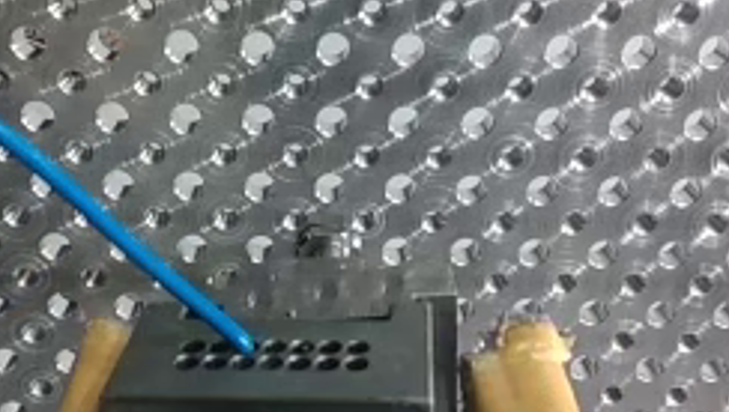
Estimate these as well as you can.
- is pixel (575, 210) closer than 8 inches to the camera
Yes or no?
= no
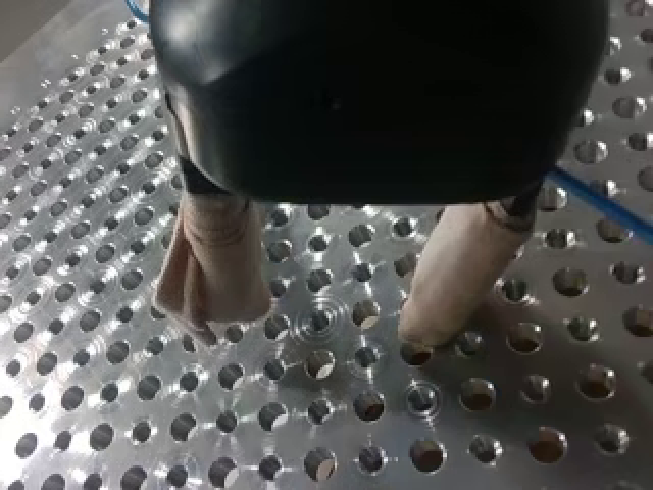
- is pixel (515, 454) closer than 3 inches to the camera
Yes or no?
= no
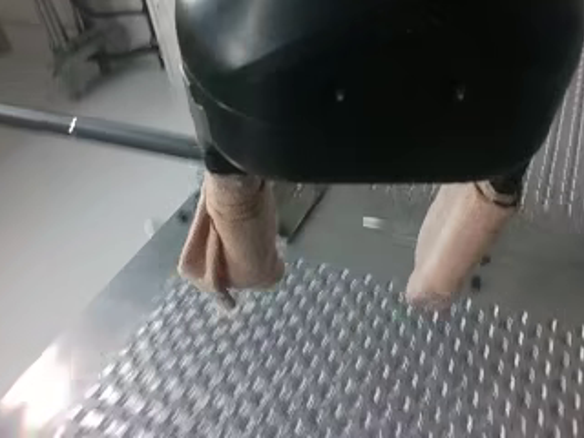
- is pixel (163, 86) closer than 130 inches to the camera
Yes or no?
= yes
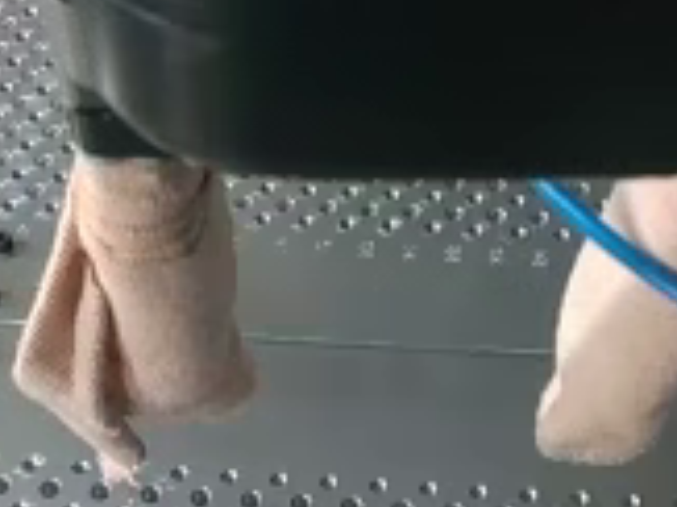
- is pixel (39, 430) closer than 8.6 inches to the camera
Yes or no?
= no
